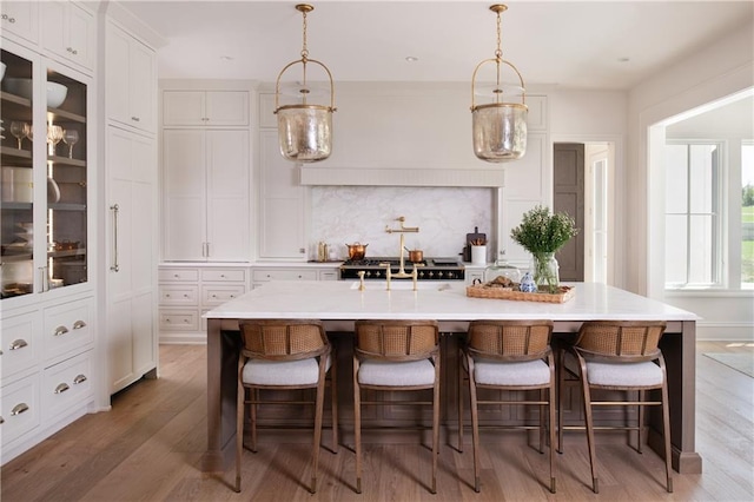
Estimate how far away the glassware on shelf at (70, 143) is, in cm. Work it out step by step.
Opposite edges: (71, 129), (71, 158)
Real size ≈ 18.8 cm
Size in the image = 158 − 129 = 29 px
Focal length ≈ 540 px
Distance from the camera = focal length × real size / size in the image = 540 × 18.8 / 29 = 350.1 cm
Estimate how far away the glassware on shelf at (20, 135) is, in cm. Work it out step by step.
Opposite edges: (20, 121), (20, 149)
Real size ≈ 15.8 cm
Size in the image = 149 − 121 = 28 px
Distance from the camera = focal length × real size / size in the image = 540 × 15.8 / 28 = 304.7 cm
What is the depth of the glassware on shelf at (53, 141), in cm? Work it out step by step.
Opposite edges: (55, 124), (53, 155)
Real size ≈ 19.1 cm
Size in the image = √((55 − 53)² + (155 − 124)²) = 31 px
Distance from the camera = focal length × real size / size in the image = 540 × 19.1 / 31 = 332.7 cm
